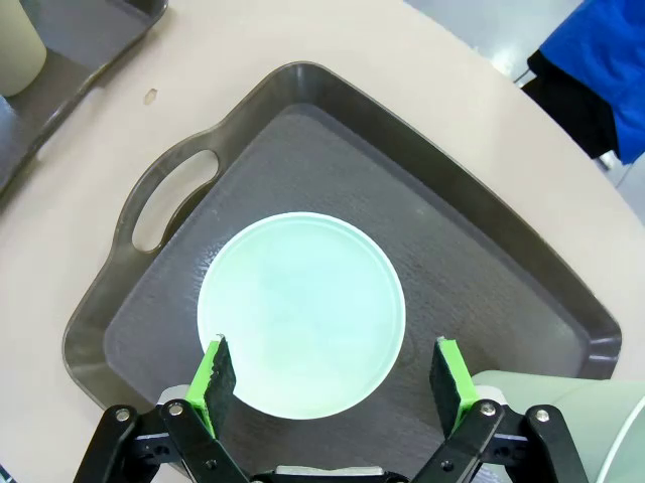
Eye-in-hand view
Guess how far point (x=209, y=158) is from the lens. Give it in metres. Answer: The camera is 0.26 m from point (x=209, y=158).
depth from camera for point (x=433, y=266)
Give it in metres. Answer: 0.26 m or so.
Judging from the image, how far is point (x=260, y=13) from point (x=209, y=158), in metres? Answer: approx 0.16 m
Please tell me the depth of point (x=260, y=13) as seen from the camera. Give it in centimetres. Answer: Roughly 29 cm from the viewpoint.
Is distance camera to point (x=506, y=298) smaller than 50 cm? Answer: Yes.
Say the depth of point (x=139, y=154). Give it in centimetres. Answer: I'd estimate 25 cm.
